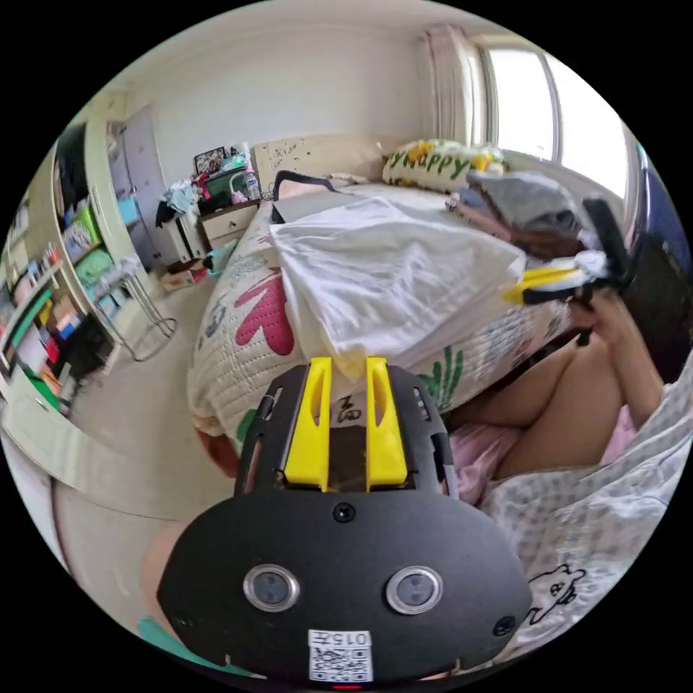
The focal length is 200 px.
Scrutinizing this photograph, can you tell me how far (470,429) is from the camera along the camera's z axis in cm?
39.7

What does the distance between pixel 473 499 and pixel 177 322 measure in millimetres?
1601

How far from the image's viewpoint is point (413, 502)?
0.150ft

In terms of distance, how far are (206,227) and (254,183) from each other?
569 mm

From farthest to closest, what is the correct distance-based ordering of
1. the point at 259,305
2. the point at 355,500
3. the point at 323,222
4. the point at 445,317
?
1. the point at 323,222
2. the point at 259,305
3. the point at 445,317
4. the point at 355,500

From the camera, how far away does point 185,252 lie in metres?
1.294

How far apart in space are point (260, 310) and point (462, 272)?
243 millimetres

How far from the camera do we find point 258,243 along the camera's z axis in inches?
16.01

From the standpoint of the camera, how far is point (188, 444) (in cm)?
53.2

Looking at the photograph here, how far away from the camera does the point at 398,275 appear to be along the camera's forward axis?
0.207 metres

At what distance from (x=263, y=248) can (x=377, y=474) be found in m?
0.442

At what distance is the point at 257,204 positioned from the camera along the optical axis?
1.309 meters

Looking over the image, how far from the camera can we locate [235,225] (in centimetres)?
134.0

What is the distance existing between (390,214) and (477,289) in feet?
0.843

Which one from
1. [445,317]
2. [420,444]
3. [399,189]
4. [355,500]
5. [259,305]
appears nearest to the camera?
[355,500]

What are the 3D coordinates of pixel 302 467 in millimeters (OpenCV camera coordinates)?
(-16, 40, 62)

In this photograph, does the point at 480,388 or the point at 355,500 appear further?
the point at 480,388

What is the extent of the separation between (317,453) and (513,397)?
46.6 cm

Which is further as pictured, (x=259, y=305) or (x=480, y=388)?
(x=480, y=388)

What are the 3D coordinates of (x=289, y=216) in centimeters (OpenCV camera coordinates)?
(-19.2, -43.4, 54.7)

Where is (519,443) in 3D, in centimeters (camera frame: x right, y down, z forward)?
(34.2, 18.2, 29.4)

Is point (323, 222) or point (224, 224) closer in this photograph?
point (323, 222)

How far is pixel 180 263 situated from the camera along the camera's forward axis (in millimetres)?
1323
